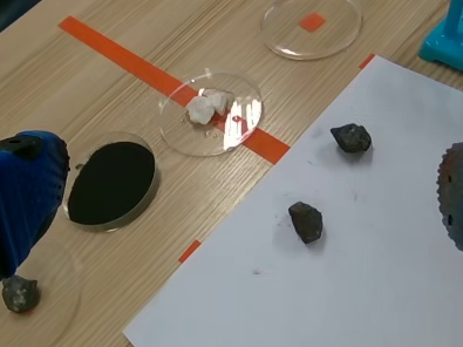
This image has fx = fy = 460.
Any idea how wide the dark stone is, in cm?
The dark stone measures 2.6 cm across.
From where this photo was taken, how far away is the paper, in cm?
Seen from the camera, the paper lies at a depth of 27.4 cm.
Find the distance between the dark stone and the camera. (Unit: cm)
The dark stone sits 32.6 cm from the camera.
